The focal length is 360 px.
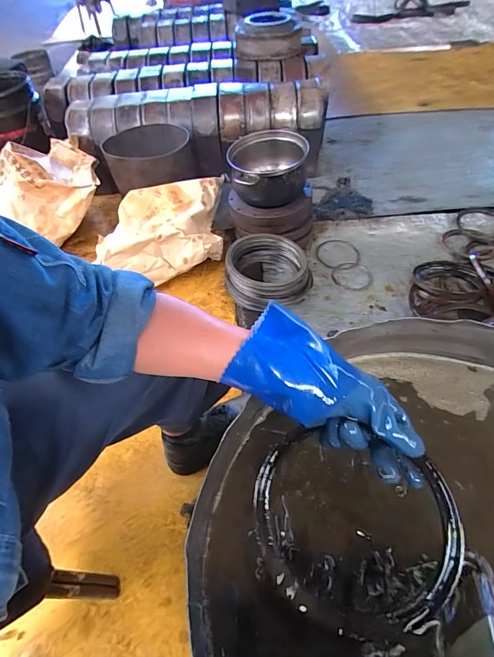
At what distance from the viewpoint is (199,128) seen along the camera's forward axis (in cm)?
128.7

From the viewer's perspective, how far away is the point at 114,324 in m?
0.326

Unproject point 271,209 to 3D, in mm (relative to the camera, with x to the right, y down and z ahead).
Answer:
(65, -323, 982)

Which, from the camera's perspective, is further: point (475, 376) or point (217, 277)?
point (217, 277)

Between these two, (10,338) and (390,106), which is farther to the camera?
(390,106)

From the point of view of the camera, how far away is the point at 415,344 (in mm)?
531

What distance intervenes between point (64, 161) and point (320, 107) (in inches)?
35.57

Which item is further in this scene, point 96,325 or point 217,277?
point 217,277

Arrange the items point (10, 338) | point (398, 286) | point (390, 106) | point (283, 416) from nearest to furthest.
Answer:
1. point (10, 338)
2. point (283, 416)
3. point (398, 286)
4. point (390, 106)

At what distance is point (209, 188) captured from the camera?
3.628ft

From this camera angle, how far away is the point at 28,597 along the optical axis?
1.552ft

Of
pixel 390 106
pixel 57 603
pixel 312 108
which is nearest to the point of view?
pixel 57 603

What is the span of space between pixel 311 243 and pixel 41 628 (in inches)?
41.61

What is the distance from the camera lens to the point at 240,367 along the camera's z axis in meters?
0.358

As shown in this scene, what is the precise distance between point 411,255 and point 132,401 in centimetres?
97.1

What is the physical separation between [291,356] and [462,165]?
1.557 meters

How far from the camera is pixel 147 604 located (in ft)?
2.042

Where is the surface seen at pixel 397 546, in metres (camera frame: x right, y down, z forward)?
(0.170, 0.247, 0.416)

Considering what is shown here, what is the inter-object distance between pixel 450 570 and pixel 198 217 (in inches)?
37.68

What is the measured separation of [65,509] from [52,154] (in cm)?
114.8

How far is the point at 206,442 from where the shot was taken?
0.703m

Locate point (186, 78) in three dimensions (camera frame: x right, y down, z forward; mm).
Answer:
(-258, -1072, 1536)

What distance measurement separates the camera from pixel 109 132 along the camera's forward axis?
132.5cm
